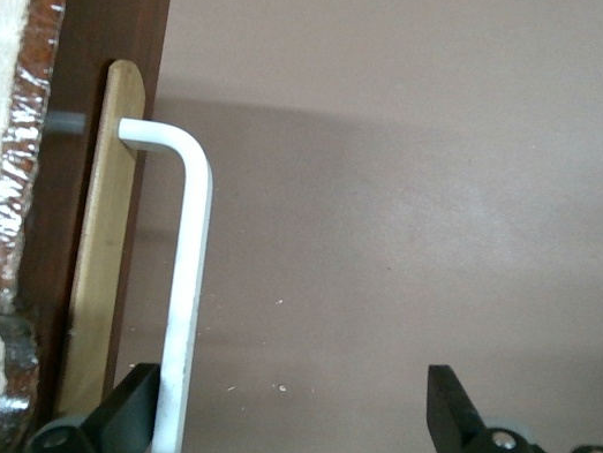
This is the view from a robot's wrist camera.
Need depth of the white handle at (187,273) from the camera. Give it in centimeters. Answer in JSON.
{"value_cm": 14.0}
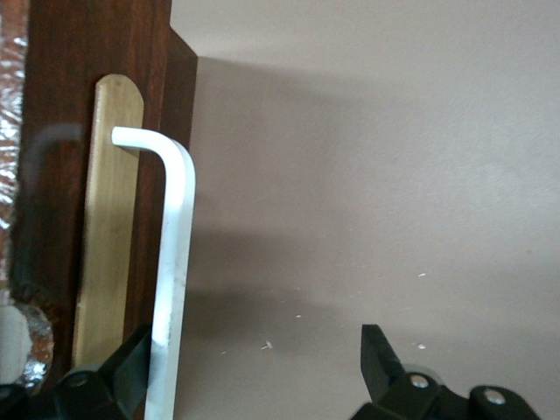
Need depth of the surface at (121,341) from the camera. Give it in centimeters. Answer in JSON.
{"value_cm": 15.2}
